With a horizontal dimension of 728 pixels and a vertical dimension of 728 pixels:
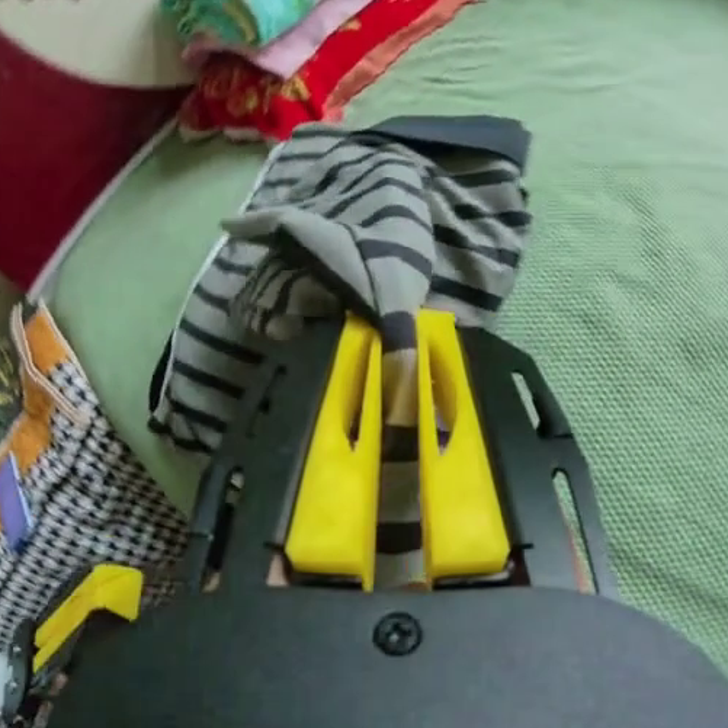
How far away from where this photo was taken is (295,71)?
0.548m

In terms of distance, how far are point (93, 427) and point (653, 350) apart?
715mm

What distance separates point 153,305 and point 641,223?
2.053 feet

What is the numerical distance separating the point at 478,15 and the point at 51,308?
3.300ft

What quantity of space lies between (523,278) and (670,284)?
14.7cm

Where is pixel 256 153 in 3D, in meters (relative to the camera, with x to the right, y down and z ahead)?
(-0.184, -0.341, 0.610)

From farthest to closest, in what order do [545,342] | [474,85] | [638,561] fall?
[474,85] > [545,342] > [638,561]

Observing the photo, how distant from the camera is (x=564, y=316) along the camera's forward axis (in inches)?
13.60

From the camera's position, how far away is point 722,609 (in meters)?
0.211

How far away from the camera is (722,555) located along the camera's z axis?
0.226m

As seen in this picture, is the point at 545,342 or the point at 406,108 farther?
the point at 406,108

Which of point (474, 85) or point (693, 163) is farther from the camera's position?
point (474, 85)

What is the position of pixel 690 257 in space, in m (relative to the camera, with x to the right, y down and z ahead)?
(0.322, -0.100, 0.315)

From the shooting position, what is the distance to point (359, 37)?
57.2 centimetres

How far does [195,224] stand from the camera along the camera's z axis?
0.582 meters

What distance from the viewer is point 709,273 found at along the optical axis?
11.90 inches

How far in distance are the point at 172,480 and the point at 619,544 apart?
476mm

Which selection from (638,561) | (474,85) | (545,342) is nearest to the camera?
(638,561)

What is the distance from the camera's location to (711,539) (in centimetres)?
23.5

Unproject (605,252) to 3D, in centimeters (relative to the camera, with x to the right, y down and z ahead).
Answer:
(23.9, -10.8, 35.2)

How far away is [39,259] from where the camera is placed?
646 mm

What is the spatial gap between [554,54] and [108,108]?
0.801 m

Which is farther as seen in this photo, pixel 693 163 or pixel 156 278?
pixel 156 278
